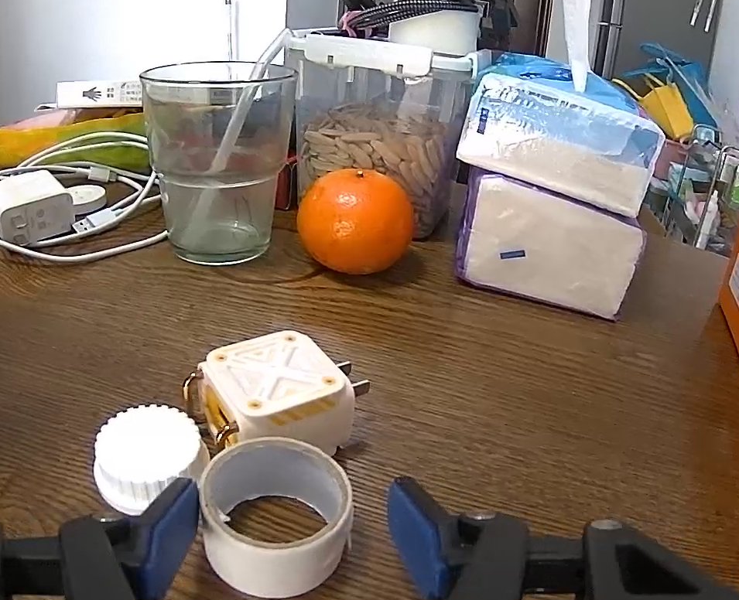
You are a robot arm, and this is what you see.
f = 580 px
Input: For this image, determine the depth of the spot at column 212, row 567. I need it in centimetres. A rough figure will do.
Output: 16 centimeters
Input: For this image, determine the depth of the spot at column 659, row 562. I need it in centimetres. A rough figure will do.
Output: 8 centimeters
Input: For this image, determine the depth of the spot at column 66, row 493. I need it in centimetres. A rough figure will do.
Output: 17 centimeters
Input: For this image, determine the depth of the spot at column 504, row 271. I need it in centimetres. A rough figure will do.
Output: 33 centimeters
Input: For this image, determine the depth of the spot at column 297, row 417. I need it in centimetres. A rough figure will do.
Output: 18 centimeters
Input: For this image, determine the depth of the spot at column 600, row 579. I need it in centimetres. A rough figure will do.
Output: 8 centimeters
